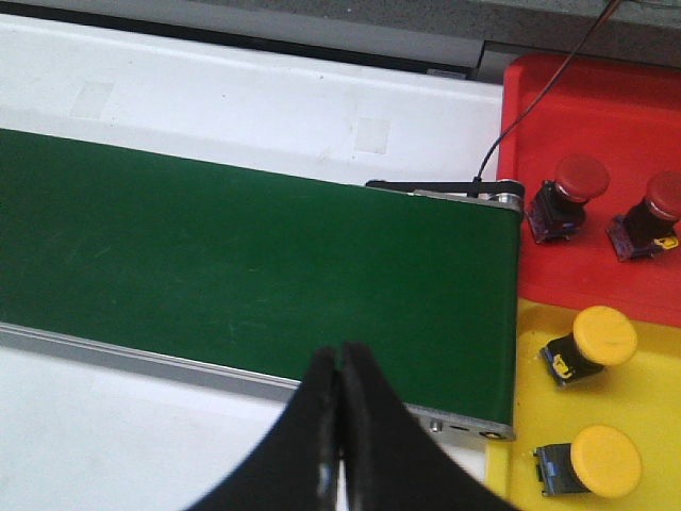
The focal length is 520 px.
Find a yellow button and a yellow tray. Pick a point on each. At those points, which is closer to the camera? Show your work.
Yellow button: pixel (603, 455), depth ≈ 28.6 cm
Yellow tray: pixel (634, 396), depth ≈ 37.4 cm
Depths: 28.6 < 37.4
Closer to the camera: yellow button
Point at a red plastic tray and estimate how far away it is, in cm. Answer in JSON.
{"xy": [613, 112], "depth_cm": 49.8}
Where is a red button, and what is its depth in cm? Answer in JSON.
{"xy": [582, 180], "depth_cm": 37.1}
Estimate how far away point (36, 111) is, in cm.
51.5
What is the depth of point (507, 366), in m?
0.32
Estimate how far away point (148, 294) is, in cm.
34.1
